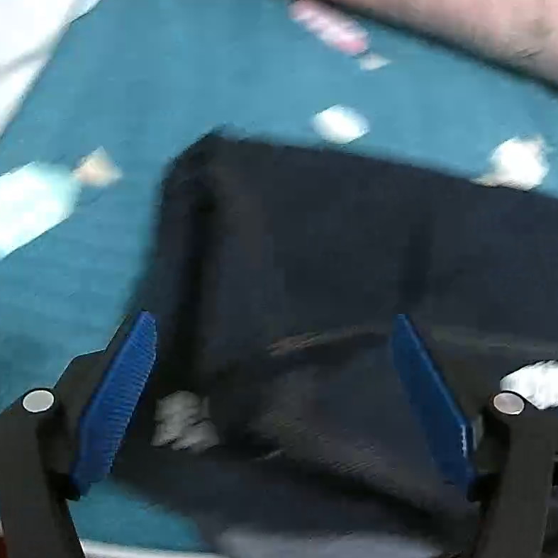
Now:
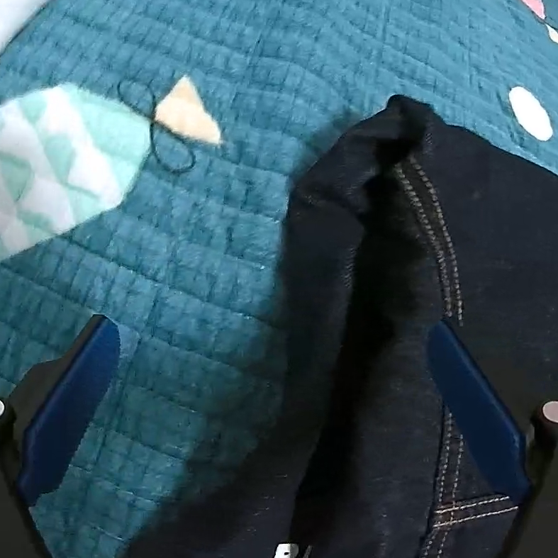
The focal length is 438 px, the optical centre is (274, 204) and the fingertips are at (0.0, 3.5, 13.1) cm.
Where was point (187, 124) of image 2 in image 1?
[99, 174]
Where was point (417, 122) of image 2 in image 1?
[213, 142]
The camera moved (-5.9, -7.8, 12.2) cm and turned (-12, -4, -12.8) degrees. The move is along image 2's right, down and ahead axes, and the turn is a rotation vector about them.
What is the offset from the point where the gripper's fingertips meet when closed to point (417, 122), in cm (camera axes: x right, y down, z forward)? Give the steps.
In image 1: (213, 142)
Lens distortion: small
Without the rotation = (213, 142) rotated by (12, 4, 12.8) degrees = (268, 36)
Shift in x = 268 - 417 = -149 px
Pixels from centre = 268 - 274 = -6 px
Depth = (focal length * move right - pixels from centre * move ahead) / shift = (438 * (-5.9) - (-6) * 12.2) / (-149) = (-2584.2 - (-73.2)) / (-149) = -2511 / (-149) = 16.9 cm
Right of the camera: about 5.8 cm
Down from the camera: about -3.3 cm
Offset = (right, down, depth) - fingertips = (5.8, -3.3, 16.9) - (0.0, 3.5, 13.1) = (5.8, -6.8, 3.8) cm
If I closed now, would that point be between the fingertips? no
